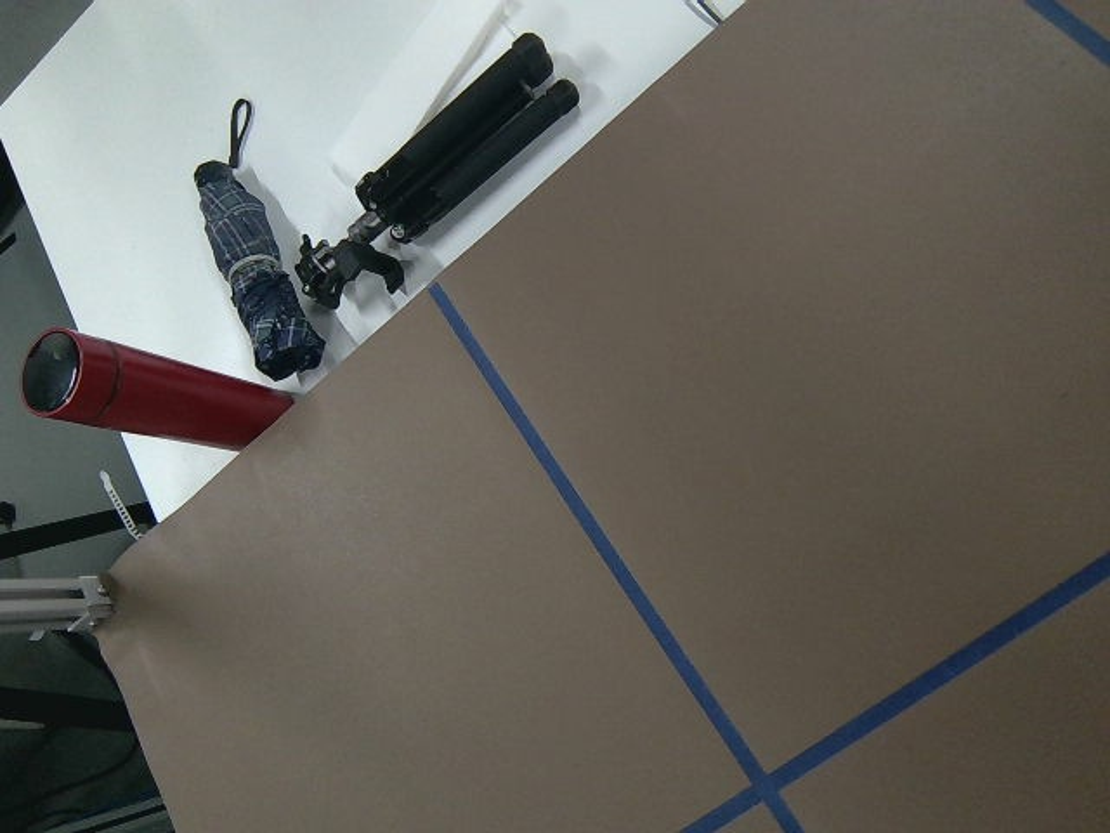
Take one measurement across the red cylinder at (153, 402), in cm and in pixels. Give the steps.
Physical span ≈ 6.0 cm
Endpoints: (146, 433), (164, 357)
Apparent span = sqrt((164 - 146)^2 + (433 - 357)^2) = 78 px
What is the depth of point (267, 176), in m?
0.821
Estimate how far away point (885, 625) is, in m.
0.449
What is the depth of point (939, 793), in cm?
42.6
